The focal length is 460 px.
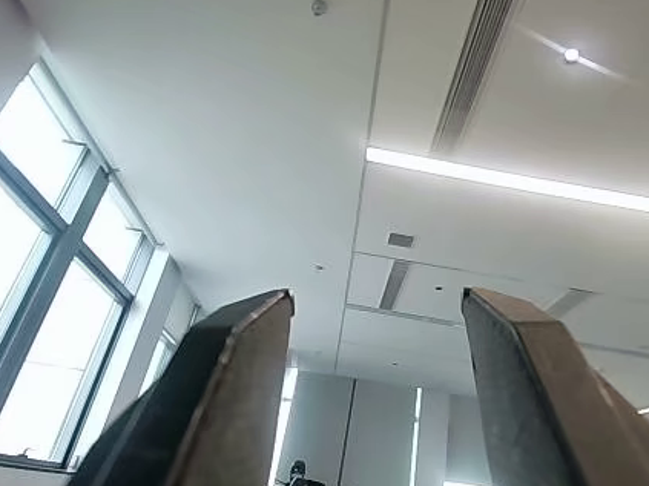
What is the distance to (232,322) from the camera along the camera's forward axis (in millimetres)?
75

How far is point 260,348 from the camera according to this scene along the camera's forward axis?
78mm

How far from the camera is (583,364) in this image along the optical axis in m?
0.061

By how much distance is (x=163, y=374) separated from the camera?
67 mm
